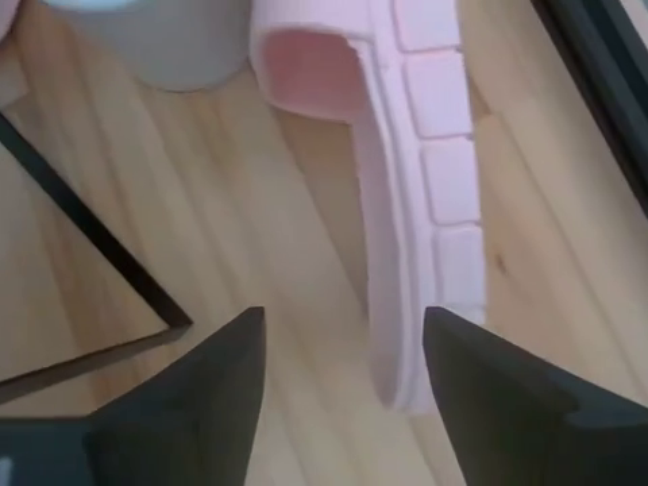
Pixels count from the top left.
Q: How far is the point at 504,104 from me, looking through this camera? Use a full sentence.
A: The range from the camera to the point at 504,104 is 0.209 m.
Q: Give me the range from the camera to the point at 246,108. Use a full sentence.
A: The camera sees the point at 246,108 at a depth of 0.224 m.
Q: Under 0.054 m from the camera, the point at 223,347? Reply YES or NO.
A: NO.
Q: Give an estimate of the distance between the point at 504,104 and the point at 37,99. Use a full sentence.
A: The actual distance between the point at 504,104 and the point at 37,99 is close to 0.249 m.
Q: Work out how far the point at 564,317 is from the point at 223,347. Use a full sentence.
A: Measured in 3D, the distance from the point at 564,317 to the point at 223,347 is 0.174 m.
